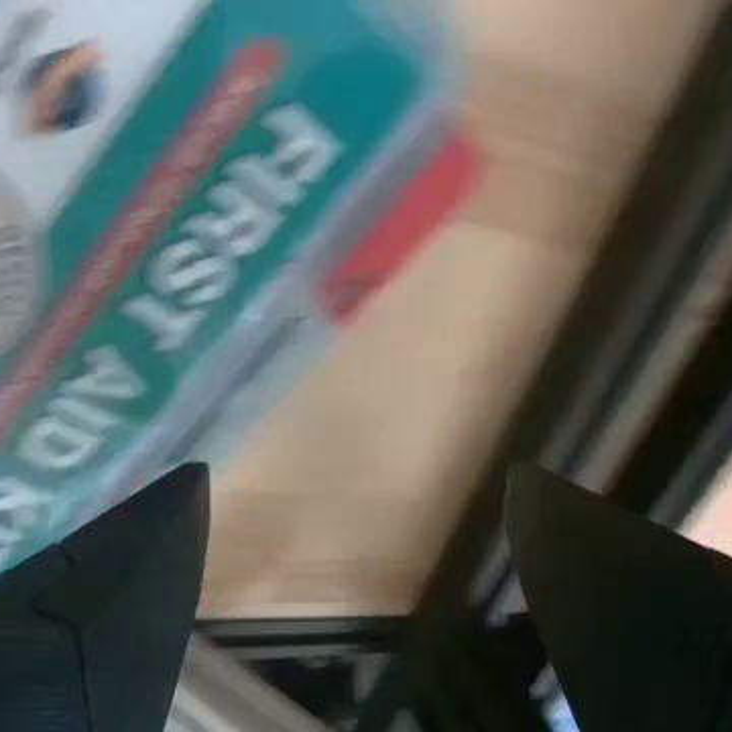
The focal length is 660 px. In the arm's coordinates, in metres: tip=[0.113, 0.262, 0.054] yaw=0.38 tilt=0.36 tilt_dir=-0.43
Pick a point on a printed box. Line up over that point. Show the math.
Printed box: pixel (314, 306)
Going straight down, the gripper lands at: (270, 291)
Offset right in the picture ~ 0.012 m
Offset up in the picture ~ -0.006 m
Picture right, in the arm's axes = (cos(yaw), sin(yaw)) = (cos(0.38), sin(0.38)) = (0.929, 0.371)
Picture up, in the arm's axes = (-sin(yaw), cos(yaw)) = (-0.371, 0.929)
Move = offset right * picture right + offset up * picture up = 0.012 * (0.929, 0.371) + (-0.006) * (-0.371, 0.929) = (0.013, -0.001) m
New position = tip + move = (0.113, 0.262) + (0.013, -0.001) = (0.126, 0.261) m
Distance to move = sqrt(0.013**2 + (-0.001)**2) = 0.013 m
Lined up to begin with (within 0.02 m)? 0.013 < 0.02, so yes
